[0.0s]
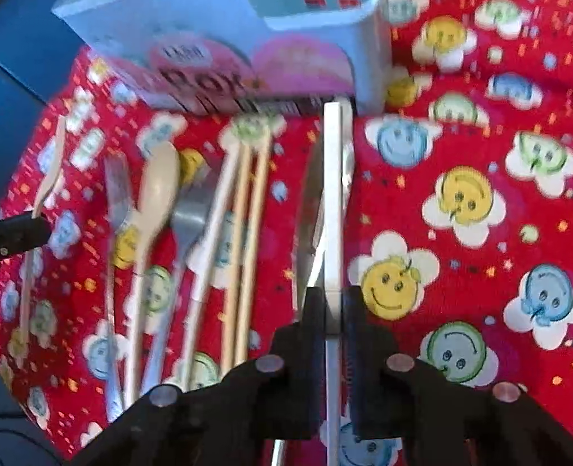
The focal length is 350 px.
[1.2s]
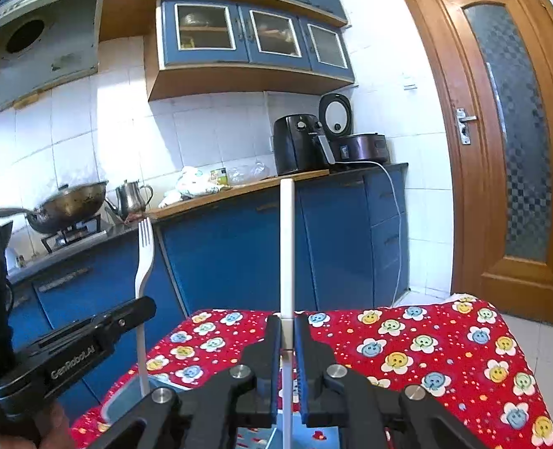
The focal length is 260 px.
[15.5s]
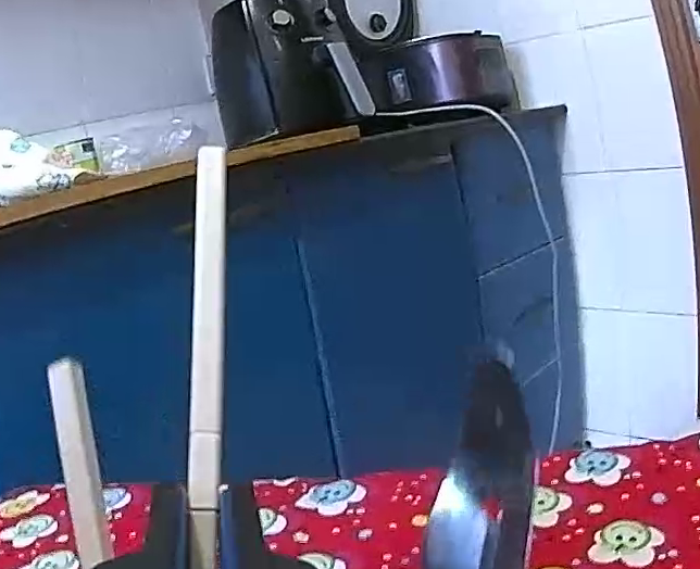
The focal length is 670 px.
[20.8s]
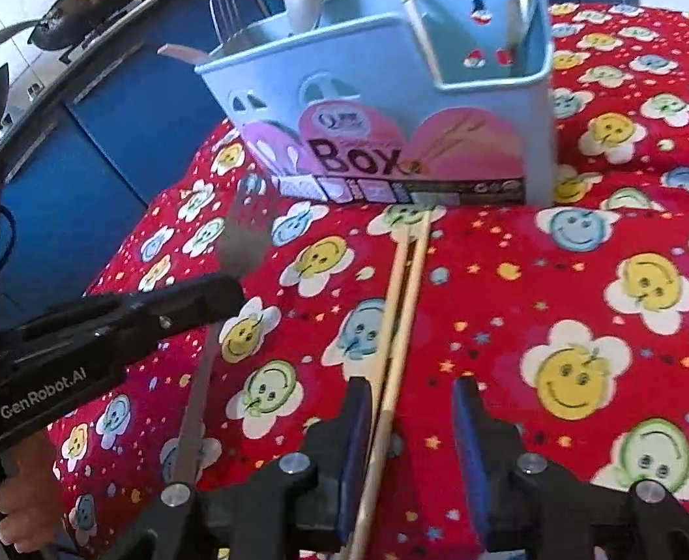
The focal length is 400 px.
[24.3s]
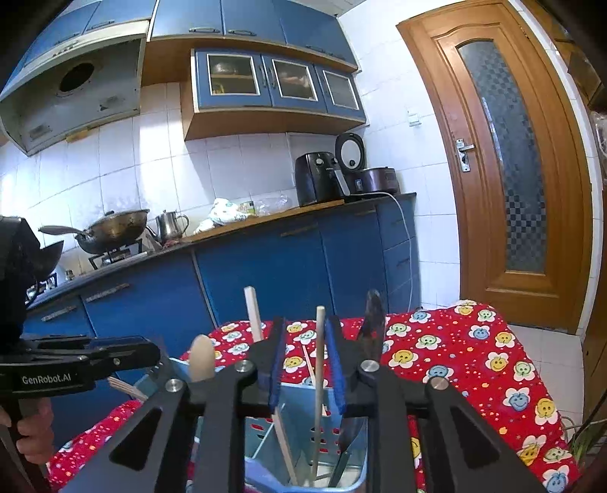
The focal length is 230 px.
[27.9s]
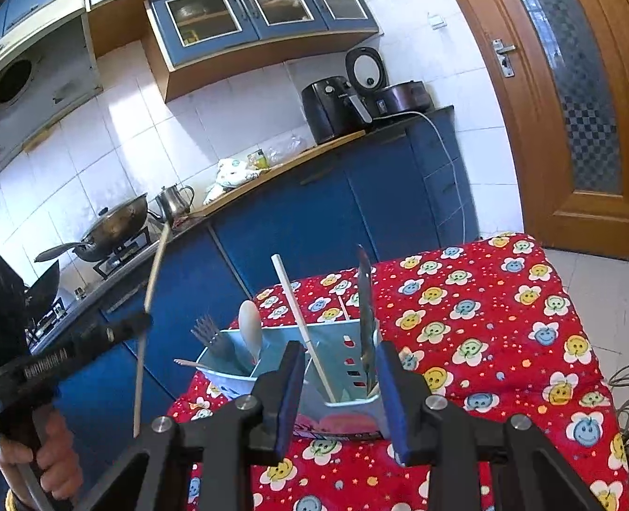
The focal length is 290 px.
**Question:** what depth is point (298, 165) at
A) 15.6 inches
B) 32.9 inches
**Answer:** B

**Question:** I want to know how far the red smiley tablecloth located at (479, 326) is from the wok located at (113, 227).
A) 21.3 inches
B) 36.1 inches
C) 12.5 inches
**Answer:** B

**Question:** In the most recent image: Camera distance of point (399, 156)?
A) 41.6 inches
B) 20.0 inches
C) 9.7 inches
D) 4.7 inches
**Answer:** A

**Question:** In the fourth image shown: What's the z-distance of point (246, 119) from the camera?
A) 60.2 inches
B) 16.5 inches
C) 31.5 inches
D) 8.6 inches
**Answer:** D

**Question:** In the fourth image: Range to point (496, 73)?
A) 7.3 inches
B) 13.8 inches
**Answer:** A

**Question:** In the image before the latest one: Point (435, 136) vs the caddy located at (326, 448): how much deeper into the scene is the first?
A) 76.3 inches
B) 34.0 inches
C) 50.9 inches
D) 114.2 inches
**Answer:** B

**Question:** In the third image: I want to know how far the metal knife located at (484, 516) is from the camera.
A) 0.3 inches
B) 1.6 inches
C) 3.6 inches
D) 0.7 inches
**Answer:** C

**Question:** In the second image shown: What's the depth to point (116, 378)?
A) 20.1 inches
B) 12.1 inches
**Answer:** A

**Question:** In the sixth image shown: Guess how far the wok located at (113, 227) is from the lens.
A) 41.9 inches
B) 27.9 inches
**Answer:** B

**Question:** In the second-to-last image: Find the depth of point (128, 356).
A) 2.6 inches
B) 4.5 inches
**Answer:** B

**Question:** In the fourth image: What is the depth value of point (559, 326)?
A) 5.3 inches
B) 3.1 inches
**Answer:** A

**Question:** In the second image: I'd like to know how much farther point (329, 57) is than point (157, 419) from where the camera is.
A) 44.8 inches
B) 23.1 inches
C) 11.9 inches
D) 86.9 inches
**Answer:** A

